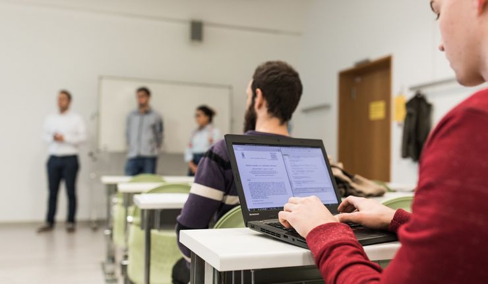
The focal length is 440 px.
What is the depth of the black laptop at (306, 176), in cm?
101.2
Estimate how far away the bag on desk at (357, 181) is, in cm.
177.4
